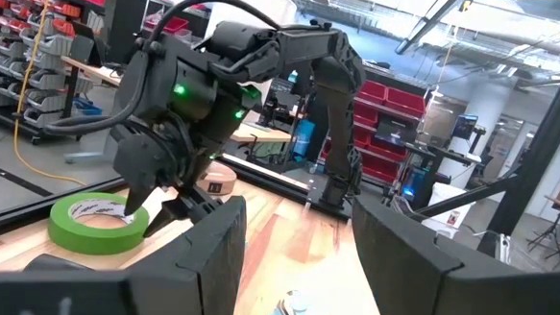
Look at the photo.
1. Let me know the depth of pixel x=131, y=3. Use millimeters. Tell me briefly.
From the lens, pixel x=131, y=3 is about 4254 millimeters away.
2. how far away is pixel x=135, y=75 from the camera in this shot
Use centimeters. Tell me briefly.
Pixel x=135, y=75 sits 27.5 centimeters from the camera.
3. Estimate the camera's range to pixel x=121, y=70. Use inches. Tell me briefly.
Relative to the camera, pixel x=121, y=70 sits at a depth of 103.2 inches.
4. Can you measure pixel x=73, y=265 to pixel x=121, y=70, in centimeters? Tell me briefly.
The direct distance between pixel x=73, y=265 and pixel x=121, y=70 works out to 275.8 centimeters.
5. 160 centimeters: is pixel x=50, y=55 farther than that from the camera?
yes
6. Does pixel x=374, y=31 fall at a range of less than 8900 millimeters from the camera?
yes
